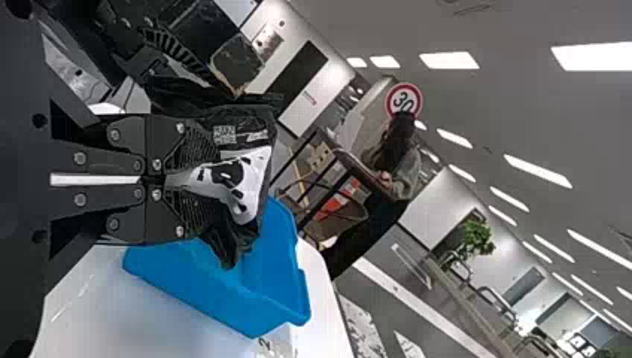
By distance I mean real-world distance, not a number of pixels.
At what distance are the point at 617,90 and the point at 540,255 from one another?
4.155m

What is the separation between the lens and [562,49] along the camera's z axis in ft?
7.872

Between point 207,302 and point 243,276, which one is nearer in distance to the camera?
point 207,302

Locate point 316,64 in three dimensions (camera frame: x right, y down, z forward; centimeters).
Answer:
(-6.7, -199.3, 571.0)

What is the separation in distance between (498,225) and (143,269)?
21.556 ft

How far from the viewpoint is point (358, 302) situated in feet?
9.594

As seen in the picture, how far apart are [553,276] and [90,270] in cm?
690.4

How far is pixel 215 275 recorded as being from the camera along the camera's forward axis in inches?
13.42

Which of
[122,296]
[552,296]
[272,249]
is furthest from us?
[552,296]

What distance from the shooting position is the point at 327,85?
5.791 m

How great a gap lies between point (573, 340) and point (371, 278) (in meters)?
3.953

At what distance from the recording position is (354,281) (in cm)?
329.4

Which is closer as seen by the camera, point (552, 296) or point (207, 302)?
point (207, 302)

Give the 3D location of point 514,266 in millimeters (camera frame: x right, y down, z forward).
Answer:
(3426, 1561, 5662)

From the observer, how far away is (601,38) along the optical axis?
7.097ft

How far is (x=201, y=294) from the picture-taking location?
357 mm

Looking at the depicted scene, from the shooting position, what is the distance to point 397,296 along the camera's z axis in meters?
3.889
